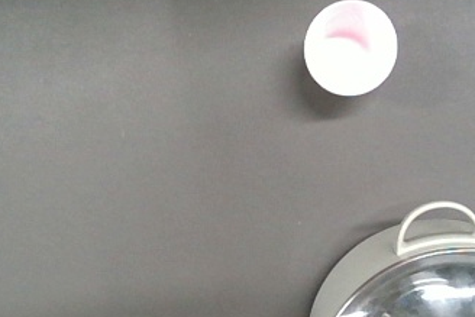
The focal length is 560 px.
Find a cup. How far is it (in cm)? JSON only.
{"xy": [349, 47], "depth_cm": 53.8}
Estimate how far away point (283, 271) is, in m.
0.59
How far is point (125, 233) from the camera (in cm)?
58.5
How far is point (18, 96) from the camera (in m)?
0.56
